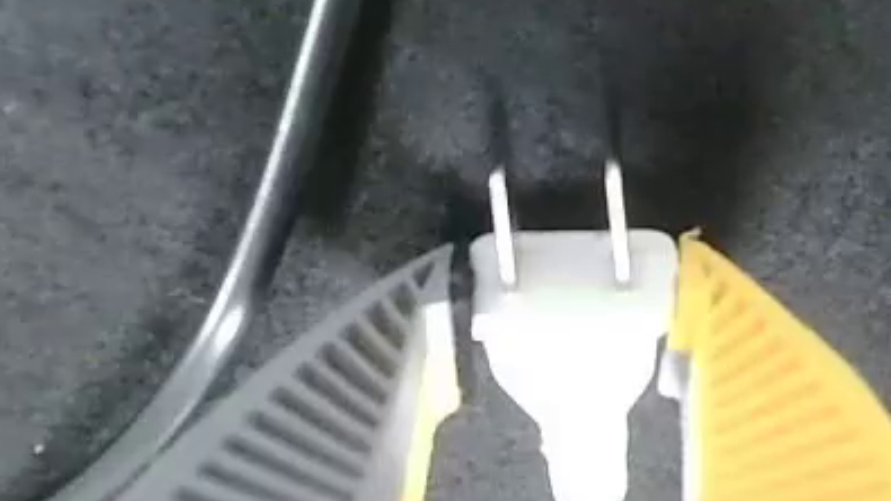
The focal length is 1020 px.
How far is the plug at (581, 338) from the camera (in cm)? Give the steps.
Physical size ≈ 2.0 cm
Opposite edges: (479, 341), (662, 336)
Size in the image = √((662 − 479)² + (341 − 336)²) = 183 px
Depth = focal length × physical size / size in the image = 1020 × 2.0 / 183 = 11.1 cm
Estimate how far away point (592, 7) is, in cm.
11.0
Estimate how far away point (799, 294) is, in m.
0.127
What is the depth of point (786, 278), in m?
0.126
